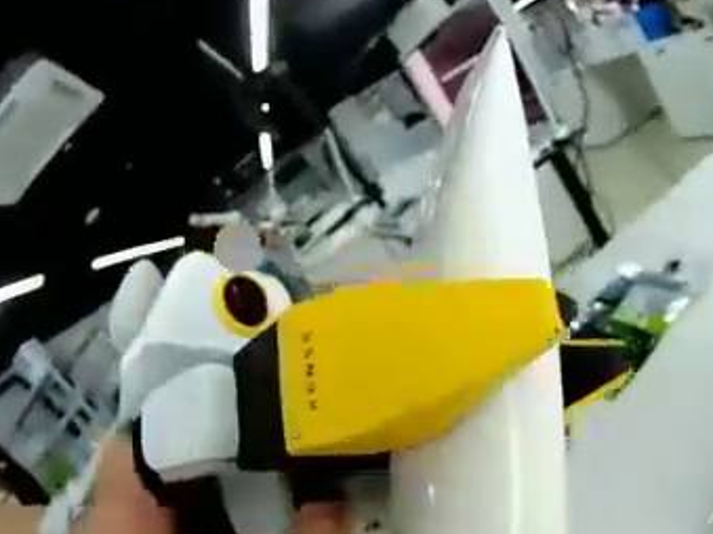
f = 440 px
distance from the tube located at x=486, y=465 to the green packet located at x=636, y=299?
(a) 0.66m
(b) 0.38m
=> b
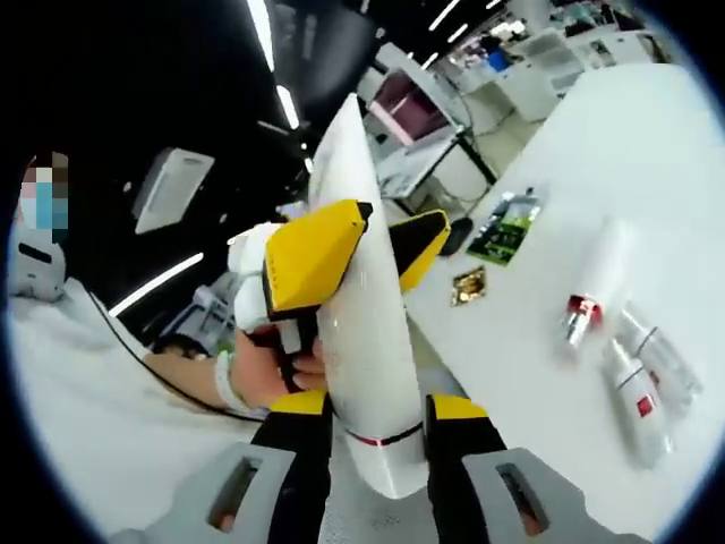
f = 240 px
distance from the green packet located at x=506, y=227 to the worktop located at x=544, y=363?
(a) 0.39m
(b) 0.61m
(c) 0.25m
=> c
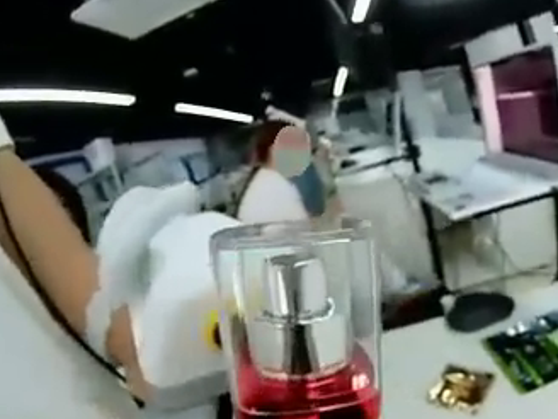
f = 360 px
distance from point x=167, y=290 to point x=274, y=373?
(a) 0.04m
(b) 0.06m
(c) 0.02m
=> b
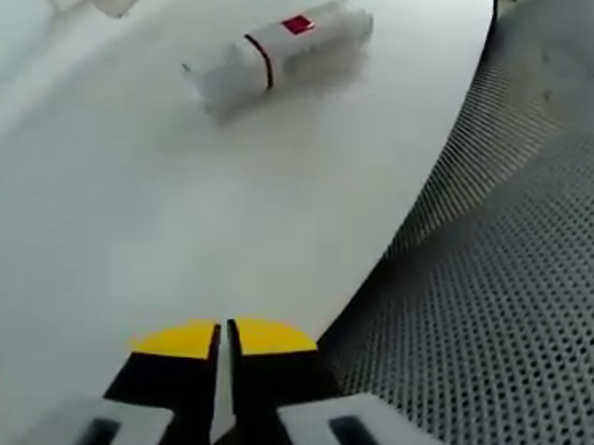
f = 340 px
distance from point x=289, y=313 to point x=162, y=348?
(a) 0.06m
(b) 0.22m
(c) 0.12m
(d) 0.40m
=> a
